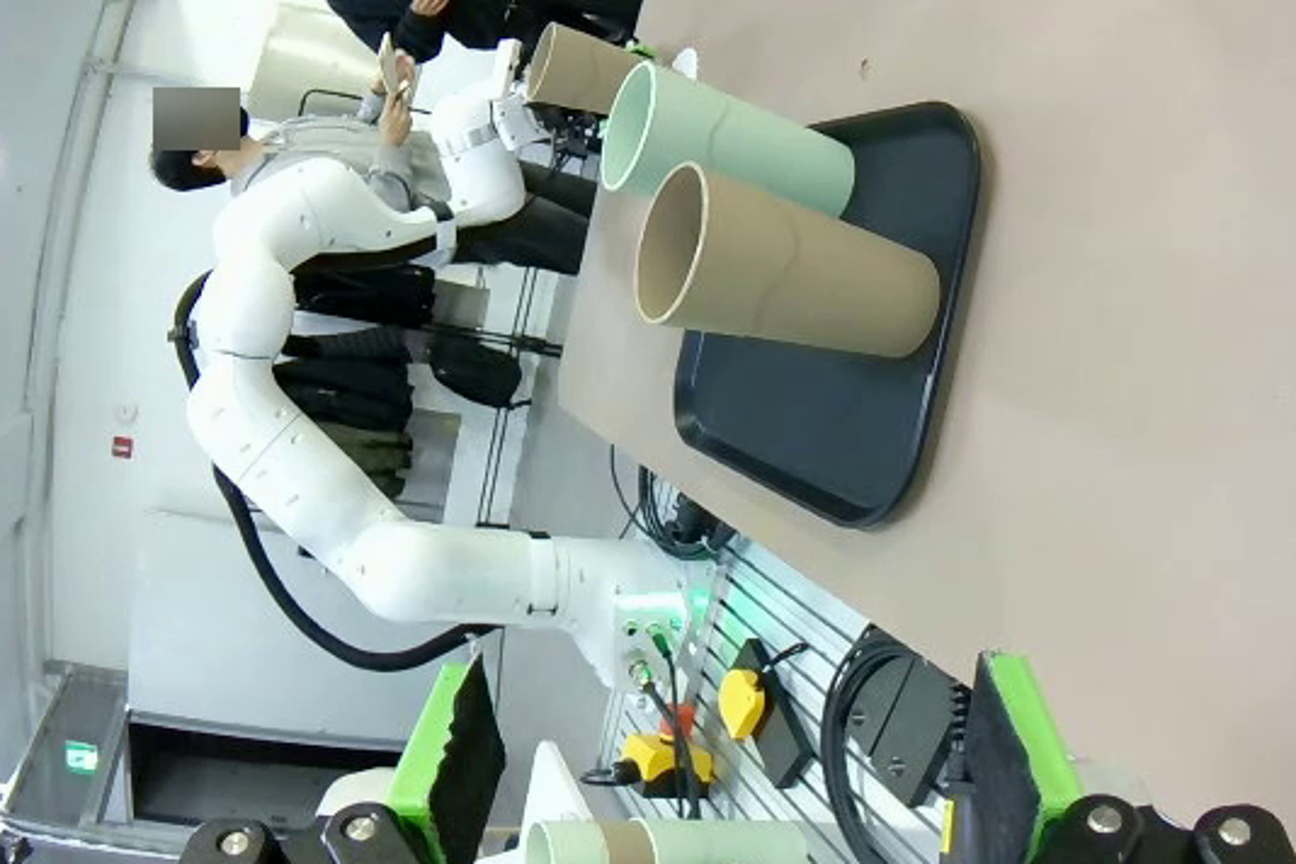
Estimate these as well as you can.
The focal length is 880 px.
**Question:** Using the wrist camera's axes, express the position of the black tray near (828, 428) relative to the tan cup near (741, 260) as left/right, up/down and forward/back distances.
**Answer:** 6.3 cm to the right, 8.0 cm down, 15.4 cm forward

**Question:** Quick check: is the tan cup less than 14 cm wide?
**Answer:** yes

